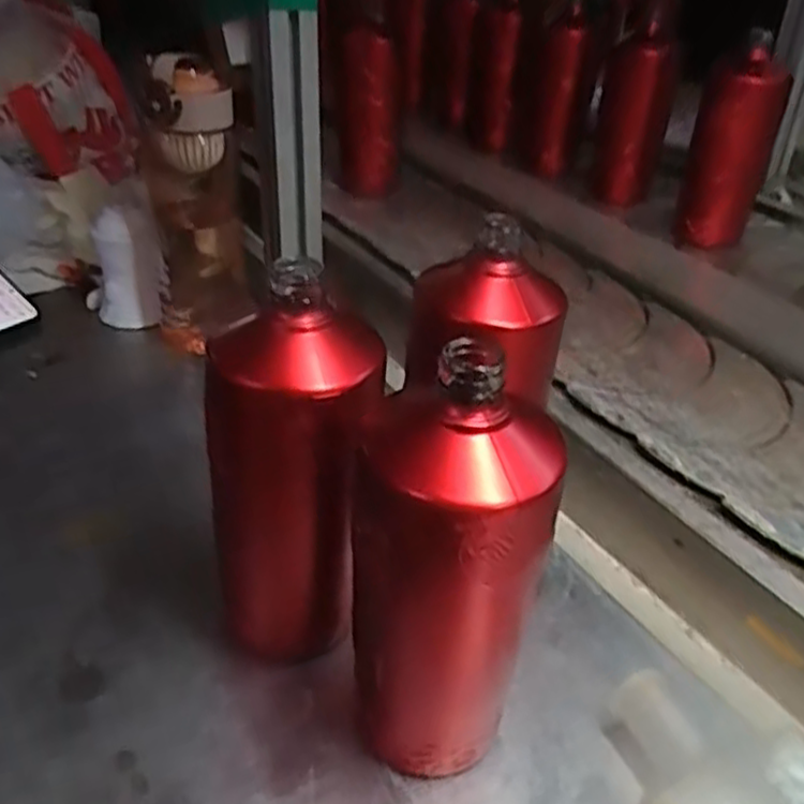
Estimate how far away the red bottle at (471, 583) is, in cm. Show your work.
Opposite edges: (483, 338), (408, 774)
Physical size: about 18.9 cm
Size in pixels = sqrt((483 - 408)^2 + (774 - 338)^2) = 442 px
Focal length: about 800 px
Depth = focal length * physical size / size in pixels = 800 * 18.9 / 442 = 34.2 cm
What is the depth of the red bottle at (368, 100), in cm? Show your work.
Opposite edges: (369, 24), (369, 198)
Physical size: about 22.0 cm
Size in pixels = 198 - 24 = 174 px
Depth = focal length * physical size / size in pixels = 800 * 22.0 / 174 = 101.1 cm
